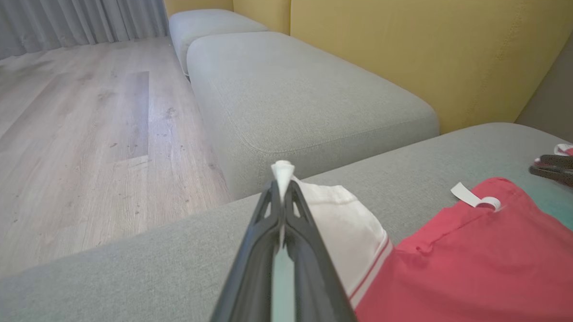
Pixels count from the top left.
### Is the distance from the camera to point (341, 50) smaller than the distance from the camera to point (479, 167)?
No

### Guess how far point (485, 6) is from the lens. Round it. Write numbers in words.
Fifty-four centimetres

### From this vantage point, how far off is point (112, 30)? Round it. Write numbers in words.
Two hundred sixty-three centimetres

